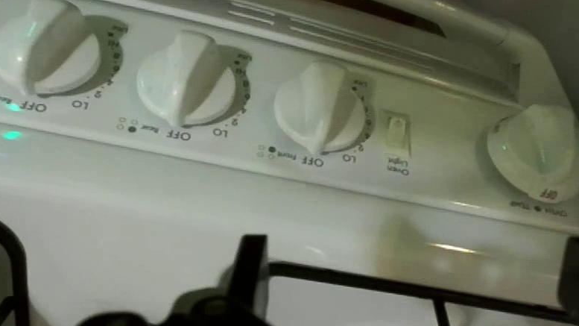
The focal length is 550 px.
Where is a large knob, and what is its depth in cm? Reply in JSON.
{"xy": [535, 151], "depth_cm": 30.3}
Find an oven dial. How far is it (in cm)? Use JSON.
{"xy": [184, 76], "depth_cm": 26.2}
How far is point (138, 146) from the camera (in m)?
0.270
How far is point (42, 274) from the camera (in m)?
0.279
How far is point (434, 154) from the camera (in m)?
0.313
